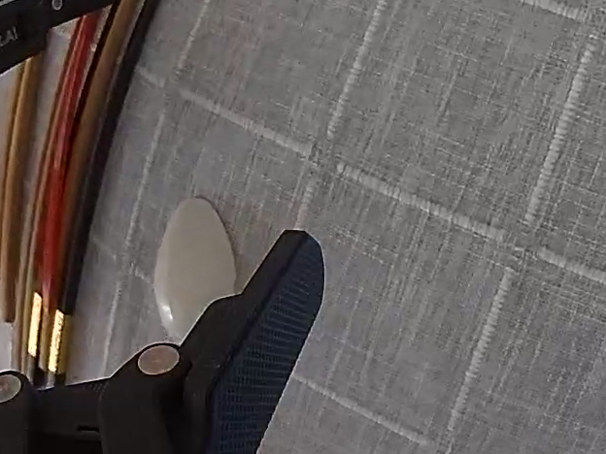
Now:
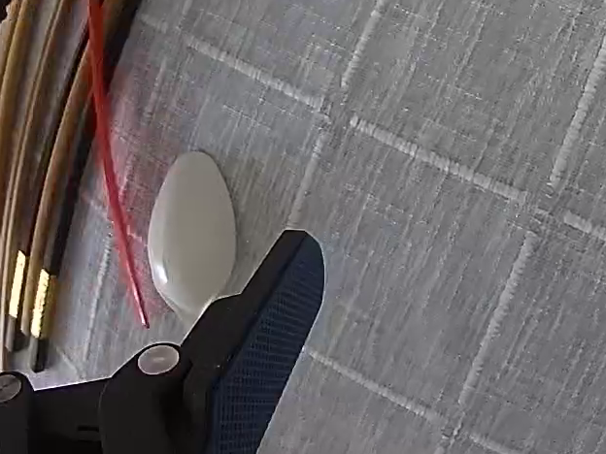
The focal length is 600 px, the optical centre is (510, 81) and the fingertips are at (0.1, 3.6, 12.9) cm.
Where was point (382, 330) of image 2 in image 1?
[374, 361]
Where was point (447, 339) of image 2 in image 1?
[434, 369]
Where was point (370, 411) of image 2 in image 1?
[366, 438]
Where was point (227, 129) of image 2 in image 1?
[224, 177]
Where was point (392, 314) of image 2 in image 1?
[383, 347]
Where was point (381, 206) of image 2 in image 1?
[368, 246]
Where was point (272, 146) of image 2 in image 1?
[266, 193]
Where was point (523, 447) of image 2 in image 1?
out of view
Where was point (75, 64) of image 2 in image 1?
[80, 111]
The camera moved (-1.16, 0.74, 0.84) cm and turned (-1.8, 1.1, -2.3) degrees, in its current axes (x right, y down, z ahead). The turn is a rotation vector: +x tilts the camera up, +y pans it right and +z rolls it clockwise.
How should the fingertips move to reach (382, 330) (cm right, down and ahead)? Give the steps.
In image 1: (374, 361)
Lens distortion: too large to triangulate
Depth ≈ 16.6 cm
Right of the camera ≈ -3.9 cm
Down from the camera ≈ 7.5 cm
From the fingertips = (right, down, depth) − fingertips = (-3.9, 7.5, 16.6) − (0.1, 3.6, 12.9) = (-4.0, 3.9, 3.7) cm
Between the fingers? no
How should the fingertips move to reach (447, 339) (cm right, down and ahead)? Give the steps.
In image 1: (434, 369)
Lens distortion: too large to triangulate
Depth ≈ 16.4 cm
Right of the camera ≈ -1.9 cm
Down from the camera ≈ 7.6 cm
From the fingertips = (right, down, depth) − fingertips = (-1.9, 7.6, 16.4) − (0.1, 3.6, 12.9) = (-2.0, 4.0, 3.5) cm
Between the fingers? no
